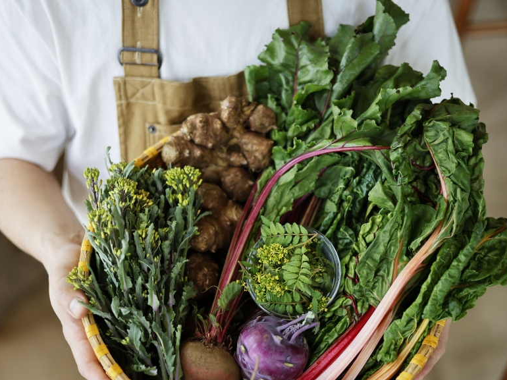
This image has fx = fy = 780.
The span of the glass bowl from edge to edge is 10 cm.
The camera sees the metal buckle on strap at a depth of 82 cm.
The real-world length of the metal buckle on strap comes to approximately 4 cm.
